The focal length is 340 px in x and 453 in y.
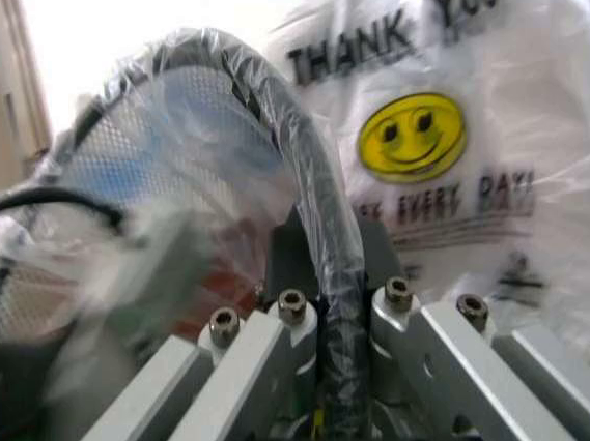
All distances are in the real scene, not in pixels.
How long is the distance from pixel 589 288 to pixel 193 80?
33.6 centimetres

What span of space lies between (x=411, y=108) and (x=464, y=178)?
0.250 ft

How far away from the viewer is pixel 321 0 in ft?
1.219

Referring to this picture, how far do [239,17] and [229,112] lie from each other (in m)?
0.384

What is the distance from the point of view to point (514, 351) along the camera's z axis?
7.7cm

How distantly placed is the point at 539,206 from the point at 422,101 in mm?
128

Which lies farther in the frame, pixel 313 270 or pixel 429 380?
pixel 313 270

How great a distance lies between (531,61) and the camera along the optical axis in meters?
0.274

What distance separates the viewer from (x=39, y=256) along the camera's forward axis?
0.598 feet

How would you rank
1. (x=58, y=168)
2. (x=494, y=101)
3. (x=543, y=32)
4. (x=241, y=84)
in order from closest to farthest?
1. (x=241, y=84)
2. (x=58, y=168)
3. (x=543, y=32)
4. (x=494, y=101)

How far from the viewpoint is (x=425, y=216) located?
36.7 centimetres

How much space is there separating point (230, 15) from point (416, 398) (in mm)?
485

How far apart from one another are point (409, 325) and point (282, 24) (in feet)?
1.142

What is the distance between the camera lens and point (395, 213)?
0.376 meters

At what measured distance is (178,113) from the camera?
0.499 feet

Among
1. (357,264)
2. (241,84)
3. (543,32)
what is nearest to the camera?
(357,264)

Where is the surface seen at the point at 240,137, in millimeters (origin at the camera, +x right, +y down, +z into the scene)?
(-25, -28, 151)

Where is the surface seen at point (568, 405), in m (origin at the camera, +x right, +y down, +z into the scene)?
(0.051, 0.026, 0.065)

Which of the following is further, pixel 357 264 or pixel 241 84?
pixel 241 84

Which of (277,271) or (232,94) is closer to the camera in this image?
(277,271)

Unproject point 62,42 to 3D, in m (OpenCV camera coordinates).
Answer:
(-0.487, -0.279, 0.675)

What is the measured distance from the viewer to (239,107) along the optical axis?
13.8 centimetres

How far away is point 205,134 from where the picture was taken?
0.507 ft
